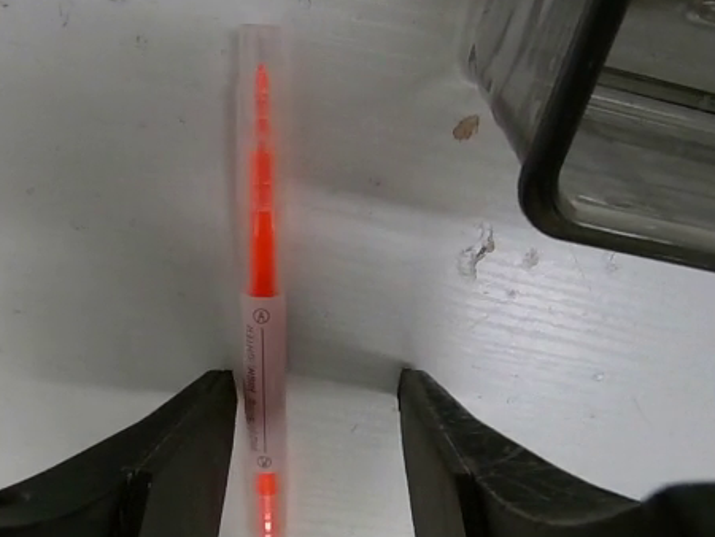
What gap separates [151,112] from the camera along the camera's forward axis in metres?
0.123

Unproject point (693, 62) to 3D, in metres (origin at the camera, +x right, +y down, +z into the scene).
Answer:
(0.063, -0.038, 0.120)

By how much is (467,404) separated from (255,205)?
2.79 inches

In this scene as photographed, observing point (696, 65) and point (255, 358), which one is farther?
point (255, 358)

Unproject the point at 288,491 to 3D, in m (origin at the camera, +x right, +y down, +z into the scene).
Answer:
(-0.019, 0.060, 0.163)

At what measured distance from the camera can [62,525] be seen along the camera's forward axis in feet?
0.186

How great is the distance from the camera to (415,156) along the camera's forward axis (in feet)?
0.420

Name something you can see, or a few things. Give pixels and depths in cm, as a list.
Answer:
- thin red pen [259,240]: 13.4 cm

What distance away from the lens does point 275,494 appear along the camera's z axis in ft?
0.534

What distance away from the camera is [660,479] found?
6.44 inches

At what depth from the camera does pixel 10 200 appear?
130 mm

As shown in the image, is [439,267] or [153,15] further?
[439,267]

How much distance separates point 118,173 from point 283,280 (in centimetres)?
4.1

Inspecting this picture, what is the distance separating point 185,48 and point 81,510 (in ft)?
0.285

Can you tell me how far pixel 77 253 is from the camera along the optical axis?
0.441 feet

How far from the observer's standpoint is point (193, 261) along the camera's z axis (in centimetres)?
13.6

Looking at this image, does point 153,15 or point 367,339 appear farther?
point 367,339
